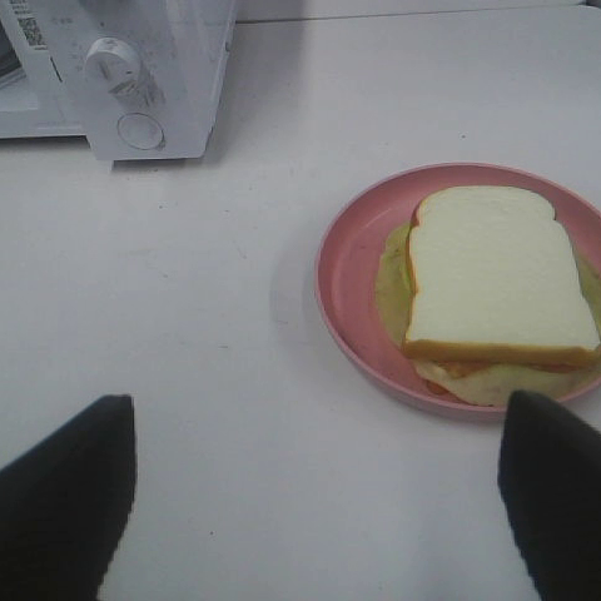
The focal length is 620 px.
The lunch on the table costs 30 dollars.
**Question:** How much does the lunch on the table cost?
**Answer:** The lunch costs 30 dollars.

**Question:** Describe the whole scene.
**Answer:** A sandwich rests on a round pink plate on a white tabletop. Part of a silver-grey appliance with a knob is visible at the top left, and two dark gripper fingers show at the bottom corners.

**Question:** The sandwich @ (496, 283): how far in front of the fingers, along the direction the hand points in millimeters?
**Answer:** 248 mm along the approach axis.

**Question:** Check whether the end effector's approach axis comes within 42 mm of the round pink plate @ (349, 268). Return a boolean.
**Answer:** false

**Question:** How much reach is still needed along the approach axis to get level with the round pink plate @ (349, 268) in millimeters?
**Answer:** Estimated 322 mm.

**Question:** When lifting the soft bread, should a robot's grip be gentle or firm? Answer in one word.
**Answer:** Gentle

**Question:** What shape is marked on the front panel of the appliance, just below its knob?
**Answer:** A circular outline is marked below the knob.

